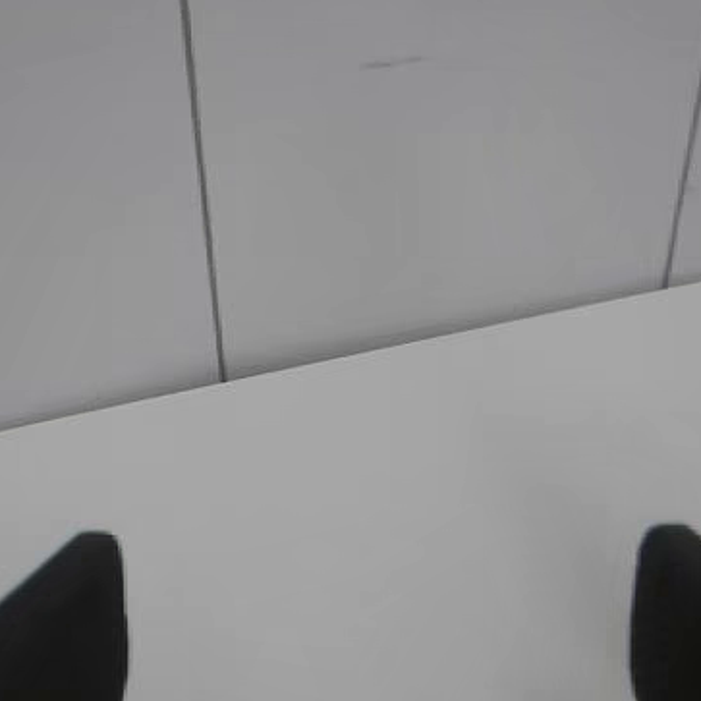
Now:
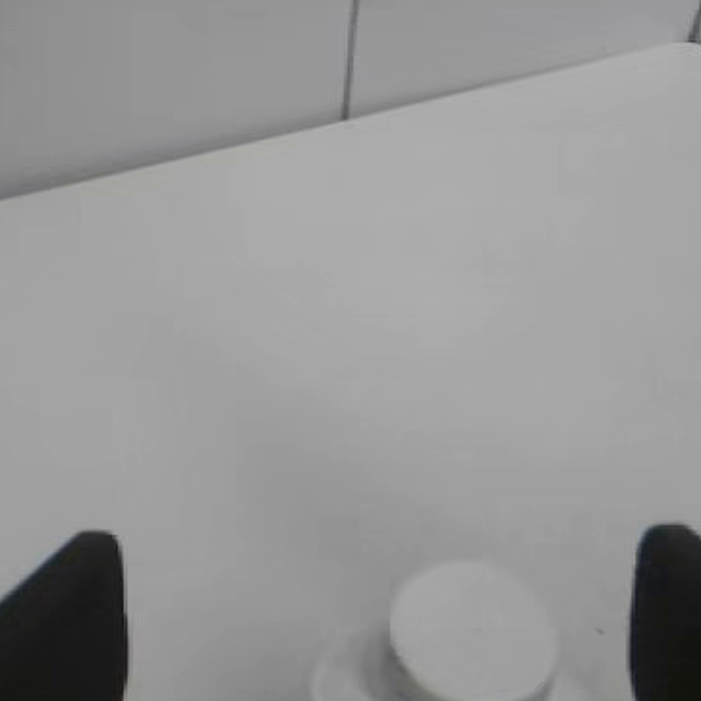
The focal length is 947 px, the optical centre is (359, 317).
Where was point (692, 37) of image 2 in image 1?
out of view
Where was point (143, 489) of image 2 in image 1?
[496, 587]
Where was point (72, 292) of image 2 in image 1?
[444, 425]
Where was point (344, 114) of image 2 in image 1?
[665, 282]
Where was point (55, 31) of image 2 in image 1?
[445, 229]
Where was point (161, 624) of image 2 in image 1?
[508, 688]
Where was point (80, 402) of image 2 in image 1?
[450, 513]
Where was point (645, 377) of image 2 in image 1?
out of view
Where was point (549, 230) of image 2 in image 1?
out of view
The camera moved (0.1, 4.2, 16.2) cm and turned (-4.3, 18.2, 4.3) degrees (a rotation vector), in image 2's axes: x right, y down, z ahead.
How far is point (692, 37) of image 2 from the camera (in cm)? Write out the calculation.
Match in image 1: out of view, so can't triangulate
Estimated depth ≈ 85.1 cm
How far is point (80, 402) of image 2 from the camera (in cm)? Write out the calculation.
Match in image 1: (450, 513)
Lens distortion: small
Without the rotation = (450, 513) rotated by (4.3, -18.2, -4.3) degrees = (158, 446)
Disparity in x = 158 - 80 = 78 px
Pixels from centre = 158 - 359 = -201 px
Depth = (focal length × move right - pixels from centre × move ahead) / disparity = (947 × 0.1 - (-201) × 16.2) / 78 = (94.7 - (-3256.2)) / 78 = 3350.9 / 78 = 43.0 cm
